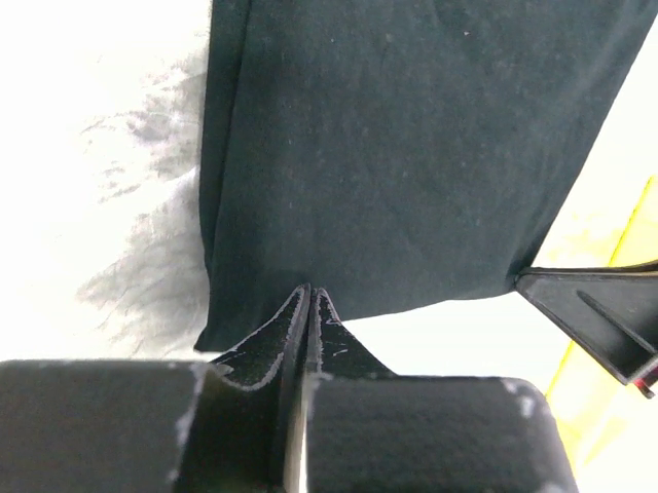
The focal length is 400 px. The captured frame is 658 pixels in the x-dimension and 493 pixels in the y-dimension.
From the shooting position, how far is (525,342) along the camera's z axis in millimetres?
381

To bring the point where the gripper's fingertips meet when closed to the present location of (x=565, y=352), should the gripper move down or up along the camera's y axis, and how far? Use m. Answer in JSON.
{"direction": "down", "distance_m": 0.104}

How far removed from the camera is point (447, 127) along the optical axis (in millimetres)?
183

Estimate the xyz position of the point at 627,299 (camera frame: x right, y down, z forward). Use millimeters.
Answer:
(173, 29, 229)

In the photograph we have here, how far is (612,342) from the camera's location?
0.232m

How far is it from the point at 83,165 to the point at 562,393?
0.529 meters

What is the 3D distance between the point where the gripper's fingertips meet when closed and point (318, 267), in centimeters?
2.7

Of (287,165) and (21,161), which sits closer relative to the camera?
(21,161)

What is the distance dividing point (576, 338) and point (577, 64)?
15.5 cm

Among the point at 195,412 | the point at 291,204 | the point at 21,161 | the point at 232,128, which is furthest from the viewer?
the point at 291,204

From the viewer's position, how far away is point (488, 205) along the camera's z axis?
221mm

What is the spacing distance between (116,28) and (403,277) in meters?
0.154

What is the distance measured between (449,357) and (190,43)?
265mm

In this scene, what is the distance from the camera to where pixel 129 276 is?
5.39 inches

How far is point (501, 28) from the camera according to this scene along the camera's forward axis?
0.175m

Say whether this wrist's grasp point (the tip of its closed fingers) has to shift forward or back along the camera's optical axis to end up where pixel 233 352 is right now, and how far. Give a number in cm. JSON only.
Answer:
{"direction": "back", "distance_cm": 6.4}

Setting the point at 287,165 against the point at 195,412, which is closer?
the point at 195,412

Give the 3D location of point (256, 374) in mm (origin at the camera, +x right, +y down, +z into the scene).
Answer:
(-13, 22, 72)

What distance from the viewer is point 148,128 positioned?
123 millimetres

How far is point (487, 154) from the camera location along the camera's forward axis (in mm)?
203

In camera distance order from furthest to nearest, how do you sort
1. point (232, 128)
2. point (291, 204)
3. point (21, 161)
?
point (291, 204), point (232, 128), point (21, 161)

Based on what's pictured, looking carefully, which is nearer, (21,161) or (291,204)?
(21,161)

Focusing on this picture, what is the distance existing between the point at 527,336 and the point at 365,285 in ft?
0.864

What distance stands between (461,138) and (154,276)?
0.147 meters

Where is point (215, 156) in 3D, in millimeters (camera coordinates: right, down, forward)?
(-38, -31, 136)

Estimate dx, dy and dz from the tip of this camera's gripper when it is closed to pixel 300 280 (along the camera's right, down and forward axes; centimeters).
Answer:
(-0.5, -0.4, 2.2)

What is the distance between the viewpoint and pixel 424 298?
0.220m
